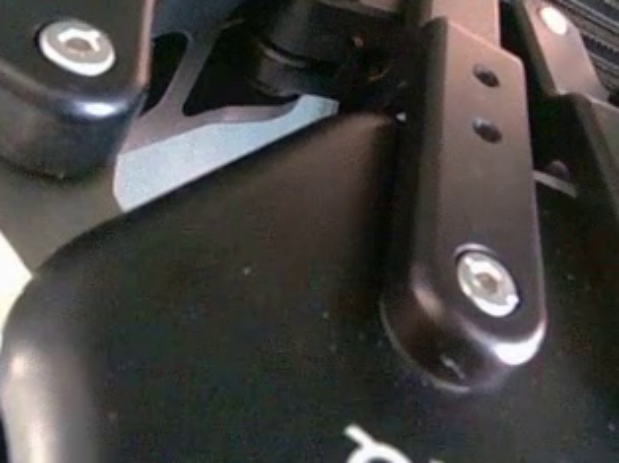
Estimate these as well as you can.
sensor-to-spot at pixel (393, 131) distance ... 3.3 inches
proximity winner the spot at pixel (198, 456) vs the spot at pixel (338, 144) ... The spot at pixel (198, 456)
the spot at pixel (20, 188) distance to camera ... 2.7 inches
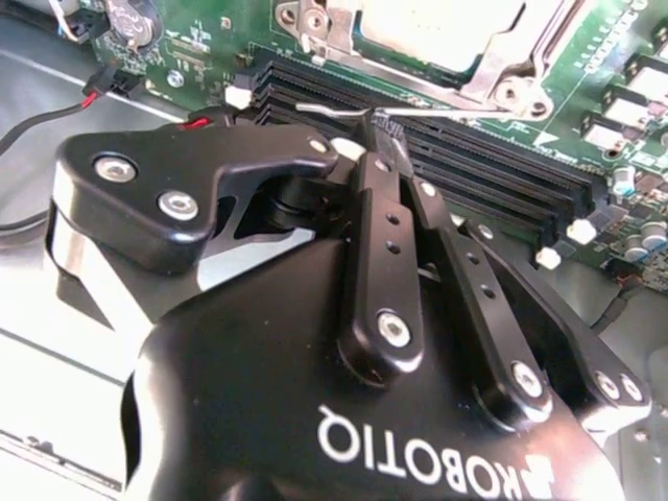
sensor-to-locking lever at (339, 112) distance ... 6.6 inches
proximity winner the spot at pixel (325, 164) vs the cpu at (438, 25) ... The spot at pixel (325, 164)
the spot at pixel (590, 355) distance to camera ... 3.3 inches
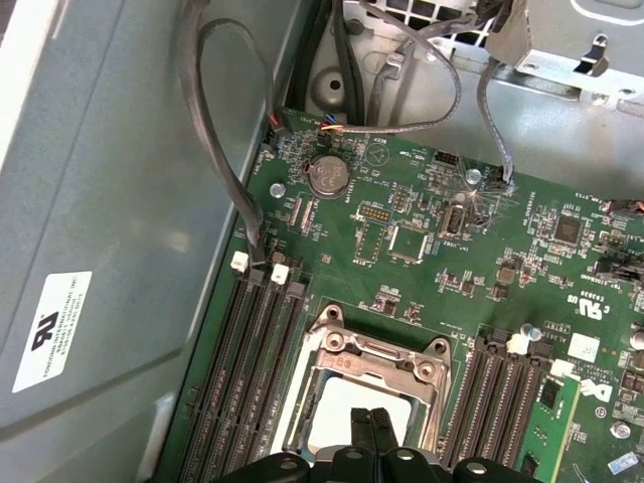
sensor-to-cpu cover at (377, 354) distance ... 7.7 inches
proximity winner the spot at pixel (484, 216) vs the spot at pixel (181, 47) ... The spot at pixel (181, 47)
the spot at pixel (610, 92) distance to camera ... 5.2 inches
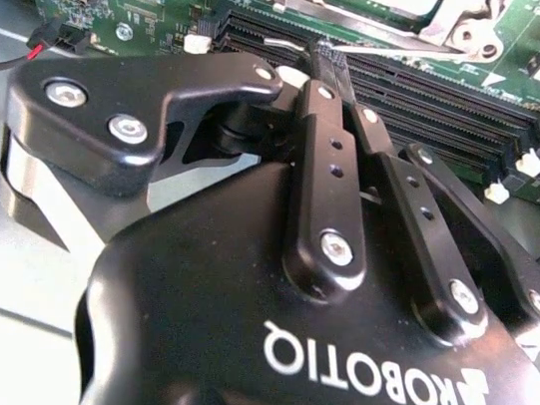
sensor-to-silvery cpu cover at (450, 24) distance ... 5.2 inches
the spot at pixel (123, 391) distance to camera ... 1.8 inches
